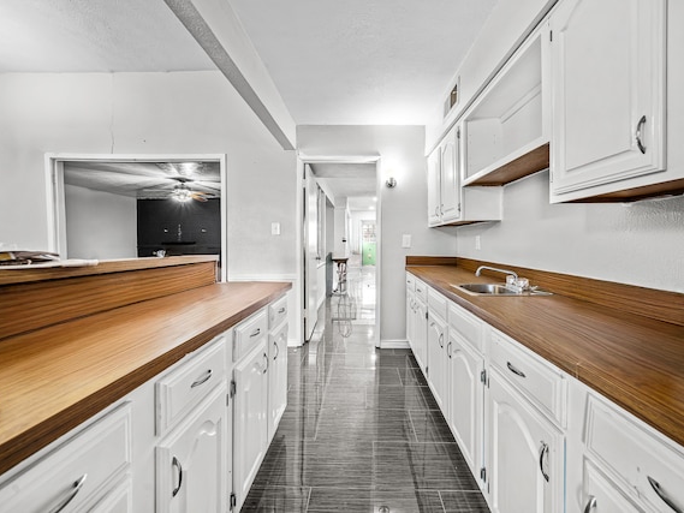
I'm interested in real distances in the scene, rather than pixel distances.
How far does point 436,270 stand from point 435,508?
1.96 meters

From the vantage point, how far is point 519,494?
1.02 metres

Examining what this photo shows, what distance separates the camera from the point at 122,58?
3.17 m

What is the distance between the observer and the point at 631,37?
2.86 ft

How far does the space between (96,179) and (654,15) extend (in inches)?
292

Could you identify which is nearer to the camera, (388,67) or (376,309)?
(388,67)

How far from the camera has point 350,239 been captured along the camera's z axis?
13.1 m

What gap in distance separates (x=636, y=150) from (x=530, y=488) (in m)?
0.98

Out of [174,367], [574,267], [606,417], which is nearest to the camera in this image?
[606,417]

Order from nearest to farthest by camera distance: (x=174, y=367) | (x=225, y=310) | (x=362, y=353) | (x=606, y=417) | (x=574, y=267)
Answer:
(x=606, y=417) → (x=174, y=367) → (x=225, y=310) → (x=574, y=267) → (x=362, y=353)

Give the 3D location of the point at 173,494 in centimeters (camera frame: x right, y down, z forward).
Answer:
(-41, 59, 86)

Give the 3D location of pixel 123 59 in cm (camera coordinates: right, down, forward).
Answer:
(-198, -180, 319)

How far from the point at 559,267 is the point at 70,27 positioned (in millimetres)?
3811

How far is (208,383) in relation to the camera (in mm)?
1068

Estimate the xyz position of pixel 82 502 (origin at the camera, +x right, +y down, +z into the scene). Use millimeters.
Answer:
(-428, 408, 583)

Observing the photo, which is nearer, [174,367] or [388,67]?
[174,367]

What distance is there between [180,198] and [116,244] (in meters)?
1.95

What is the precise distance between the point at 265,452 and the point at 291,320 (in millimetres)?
2050

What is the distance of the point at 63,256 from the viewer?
3.45 m

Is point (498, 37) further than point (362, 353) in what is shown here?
No

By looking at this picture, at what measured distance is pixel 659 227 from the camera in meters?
1.13

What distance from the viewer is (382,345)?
367 centimetres

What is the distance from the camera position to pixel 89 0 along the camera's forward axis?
2330 mm
